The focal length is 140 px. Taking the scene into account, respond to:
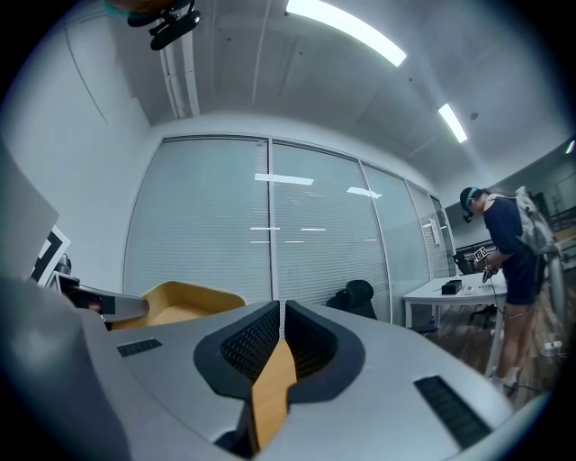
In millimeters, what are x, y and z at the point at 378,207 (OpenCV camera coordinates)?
(1014, -284, 1316)

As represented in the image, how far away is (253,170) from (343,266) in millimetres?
1055

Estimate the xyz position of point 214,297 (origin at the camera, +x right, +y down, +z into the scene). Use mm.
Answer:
(-100, 90, 169)

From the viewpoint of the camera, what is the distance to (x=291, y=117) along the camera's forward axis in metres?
1.354

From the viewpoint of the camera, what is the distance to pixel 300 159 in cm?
119.3

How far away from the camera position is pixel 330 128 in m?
1.507

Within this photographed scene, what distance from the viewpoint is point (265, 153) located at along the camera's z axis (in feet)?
3.634

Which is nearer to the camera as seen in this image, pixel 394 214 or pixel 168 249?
pixel 168 249

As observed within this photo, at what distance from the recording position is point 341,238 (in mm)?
1078

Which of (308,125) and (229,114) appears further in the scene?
(308,125)

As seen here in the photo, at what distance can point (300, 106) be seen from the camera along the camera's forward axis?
57.78 inches

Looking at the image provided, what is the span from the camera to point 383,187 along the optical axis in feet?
4.787

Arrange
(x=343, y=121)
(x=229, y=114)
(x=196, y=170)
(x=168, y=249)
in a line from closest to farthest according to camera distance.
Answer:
(x=168, y=249) < (x=196, y=170) < (x=229, y=114) < (x=343, y=121)

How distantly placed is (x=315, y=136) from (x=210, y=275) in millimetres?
1712

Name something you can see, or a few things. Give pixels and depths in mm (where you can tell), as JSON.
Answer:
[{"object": "container", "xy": [184, 302], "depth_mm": 175}, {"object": "person", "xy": [508, 262]}]

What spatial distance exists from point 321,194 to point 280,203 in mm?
392

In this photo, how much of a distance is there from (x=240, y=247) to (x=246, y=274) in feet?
0.583

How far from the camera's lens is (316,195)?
44.14 inches
